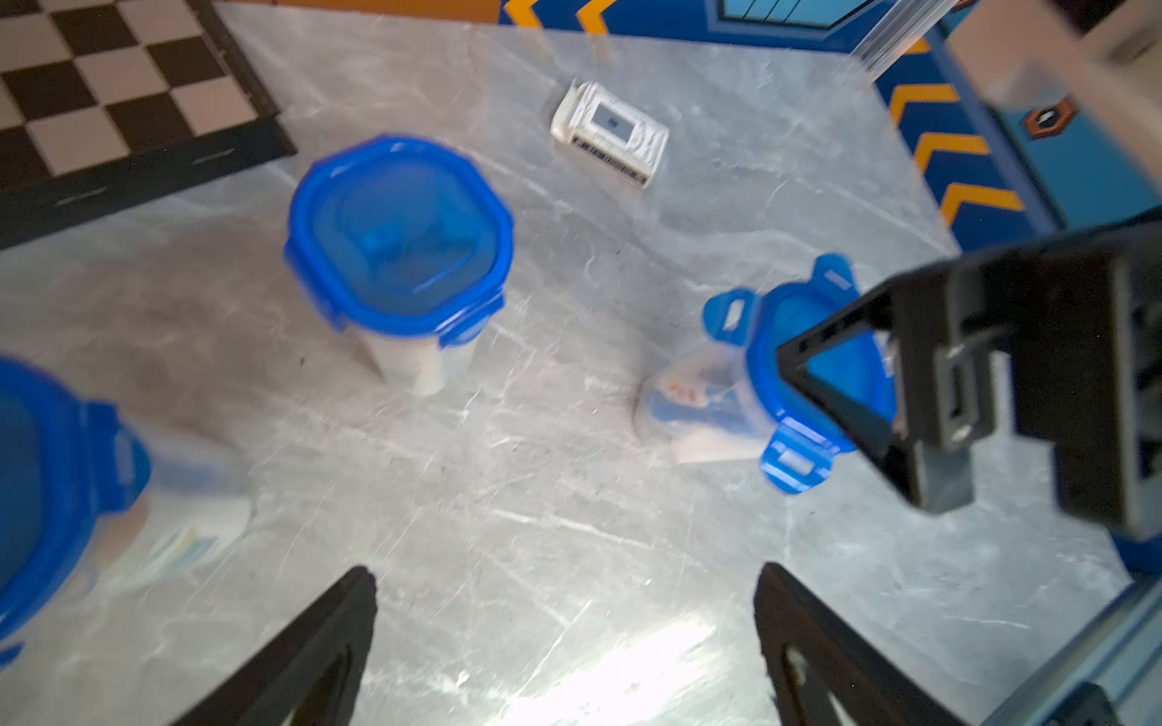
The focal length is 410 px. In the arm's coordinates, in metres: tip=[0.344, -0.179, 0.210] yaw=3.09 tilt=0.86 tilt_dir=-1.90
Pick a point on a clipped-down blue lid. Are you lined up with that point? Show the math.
Clipped-down blue lid: pixel (400, 232)
Going straight down, the gripper lands at: (480, 538)
Gap right in the picture ~ -0.055 m
Gap up in the picture ~ 0.116 m
Picture right, in the arm's axes = (cos(yaw), sin(yaw)) = (cos(3.09), sin(3.09)) = (-0.999, 0.052)
Picture up, in the arm's axes = (-sin(yaw), cos(yaw)) = (-0.052, -0.999)
Move = gap right * picture right + gap up * picture up = -0.055 * (-0.999, 0.052) + 0.116 * (-0.052, -0.999) = (0.049, -0.119) m
Goal = tip + move = (0.344, -0.179) + (0.049, -0.119) = (0.393, -0.298) m
Distance to move = sqrt(0.049**2 + (-0.119)**2) = 0.129 m
Lined up (within 0.02 m)? 0.129 >= 0.02, so no
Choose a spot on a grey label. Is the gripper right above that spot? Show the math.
Grey label: pixel (609, 132)
Going straight down, the gripper lands at: (480, 538)
Gap right in the picture ~ 0.095 m
Gap up in the picture ~ 0.335 m
Picture right, in the arm's axes = (cos(yaw), sin(yaw)) = (cos(3.09), sin(3.09)) = (-0.999, 0.052)
Picture up, in the arm's axes = (-sin(yaw), cos(yaw)) = (-0.052, -0.999)
Move = gap right * picture right + gap up * picture up = 0.095 * (-0.999, 0.052) + 0.335 * (-0.052, -0.999) = (-0.112, -0.330) m
Goal = tip + move = (0.344, -0.179) + (-0.112, -0.330) = (0.232, -0.509) m
Distance to move = sqrt((-0.112)**2 + (-0.330)**2) = 0.348 m
Lined up (within 0.02 m)? 0.348 >= 0.02, so no
